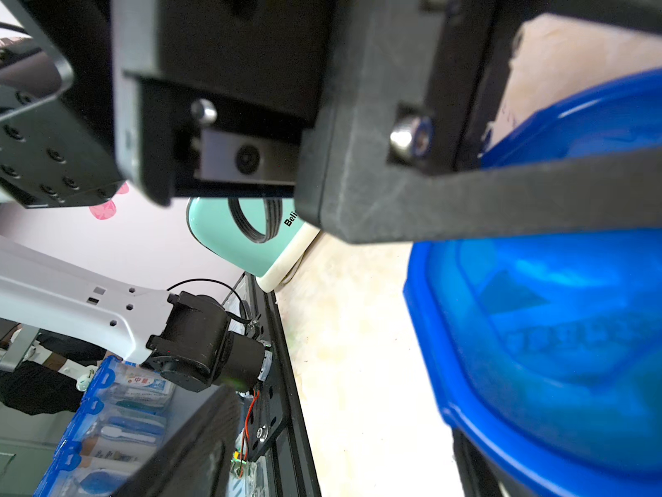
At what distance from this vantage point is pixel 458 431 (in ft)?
0.28

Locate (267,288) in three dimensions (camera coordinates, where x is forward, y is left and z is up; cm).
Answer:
(48.5, 10.8, -6.4)

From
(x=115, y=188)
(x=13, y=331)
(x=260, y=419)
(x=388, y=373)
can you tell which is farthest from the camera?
(x=13, y=331)

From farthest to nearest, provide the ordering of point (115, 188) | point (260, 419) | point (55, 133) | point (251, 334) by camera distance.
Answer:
point (251, 334) → point (260, 419) → point (115, 188) → point (55, 133)

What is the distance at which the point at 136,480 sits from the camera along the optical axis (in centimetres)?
5.9

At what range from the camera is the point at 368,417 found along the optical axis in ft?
0.81

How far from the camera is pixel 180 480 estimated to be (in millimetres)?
64

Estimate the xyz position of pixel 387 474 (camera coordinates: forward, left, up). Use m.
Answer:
(0.213, -0.043, -0.158)

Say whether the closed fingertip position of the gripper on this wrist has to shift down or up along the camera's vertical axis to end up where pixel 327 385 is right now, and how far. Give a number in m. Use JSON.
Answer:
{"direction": "down", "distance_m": 0.089}

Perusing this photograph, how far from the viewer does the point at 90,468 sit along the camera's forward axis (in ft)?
1.53

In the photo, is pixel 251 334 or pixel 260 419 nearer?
pixel 260 419

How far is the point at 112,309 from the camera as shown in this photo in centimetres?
29.2

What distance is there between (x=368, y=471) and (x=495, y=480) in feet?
0.61

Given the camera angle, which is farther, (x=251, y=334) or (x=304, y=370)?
(x=251, y=334)

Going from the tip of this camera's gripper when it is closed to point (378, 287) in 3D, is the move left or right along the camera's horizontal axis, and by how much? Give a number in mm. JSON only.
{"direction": "right", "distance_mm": 50}

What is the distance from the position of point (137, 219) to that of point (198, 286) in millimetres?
183

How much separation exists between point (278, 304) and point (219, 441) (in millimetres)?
401

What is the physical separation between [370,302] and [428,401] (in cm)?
11.4

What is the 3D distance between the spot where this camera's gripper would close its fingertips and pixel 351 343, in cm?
21.3

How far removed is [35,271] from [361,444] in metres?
0.33

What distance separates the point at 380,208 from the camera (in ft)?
0.18

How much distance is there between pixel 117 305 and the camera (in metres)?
0.30

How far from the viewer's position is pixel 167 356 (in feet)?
1.00

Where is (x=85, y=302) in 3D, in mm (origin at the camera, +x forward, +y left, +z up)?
(282, 237, -49)

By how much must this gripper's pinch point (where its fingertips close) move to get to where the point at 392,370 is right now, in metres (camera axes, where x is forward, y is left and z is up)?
(0.152, -0.051, -0.054)

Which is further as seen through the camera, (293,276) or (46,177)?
(293,276)

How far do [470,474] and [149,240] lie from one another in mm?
681
